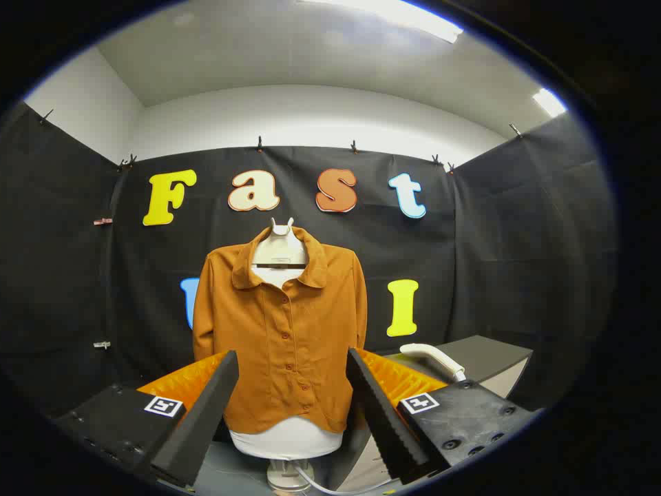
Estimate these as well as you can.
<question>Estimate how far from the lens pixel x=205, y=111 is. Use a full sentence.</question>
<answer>The distance from the camera to pixel x=205, y=111 is 101.7 centimeters.</answer>
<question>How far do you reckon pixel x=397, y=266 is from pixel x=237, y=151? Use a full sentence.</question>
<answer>The straight-line distance between pixel x=397, y=266 and pixel x=237, y=151 is 103.1 centimeters.</answer>
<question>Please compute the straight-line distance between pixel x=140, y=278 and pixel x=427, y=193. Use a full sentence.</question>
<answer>The estimated distance from pixel x=427, y=193 to pixel x=140, y=278 is 155.9 centimeters.</answer>
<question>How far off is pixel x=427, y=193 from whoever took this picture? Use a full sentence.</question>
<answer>Measured from the camera, pixel x=427, y=193 is 120.7 centimeters away.</answer>
